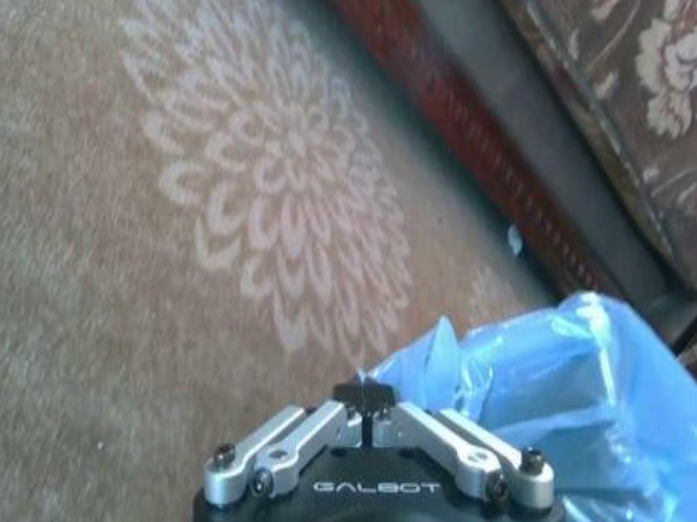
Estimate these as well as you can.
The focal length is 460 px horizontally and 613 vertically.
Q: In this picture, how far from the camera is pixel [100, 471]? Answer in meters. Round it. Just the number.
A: 0.28
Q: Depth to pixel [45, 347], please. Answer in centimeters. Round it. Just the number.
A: 28
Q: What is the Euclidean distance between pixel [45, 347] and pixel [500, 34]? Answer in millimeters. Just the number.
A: 647
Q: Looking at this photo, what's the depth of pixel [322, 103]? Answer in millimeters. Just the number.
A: 678
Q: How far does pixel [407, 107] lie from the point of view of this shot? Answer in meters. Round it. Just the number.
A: 0.94
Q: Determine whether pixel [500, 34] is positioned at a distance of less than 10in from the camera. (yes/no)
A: no
